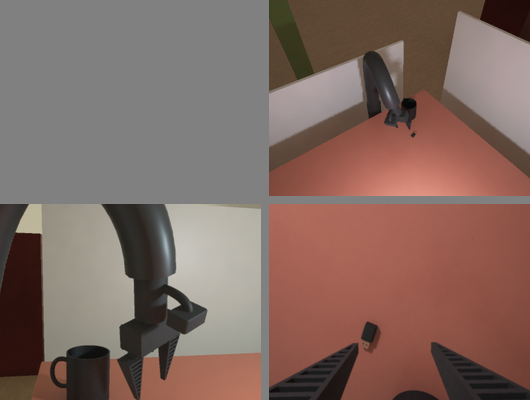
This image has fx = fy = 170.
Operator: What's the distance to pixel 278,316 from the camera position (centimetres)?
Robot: Roughly 26.8 cm.
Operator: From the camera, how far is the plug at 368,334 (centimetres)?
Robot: Roughly 23.7 cm.
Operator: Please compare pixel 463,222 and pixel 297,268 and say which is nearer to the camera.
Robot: Pixel 463,222.
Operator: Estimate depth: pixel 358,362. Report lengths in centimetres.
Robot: Roughly 26.3 cm.
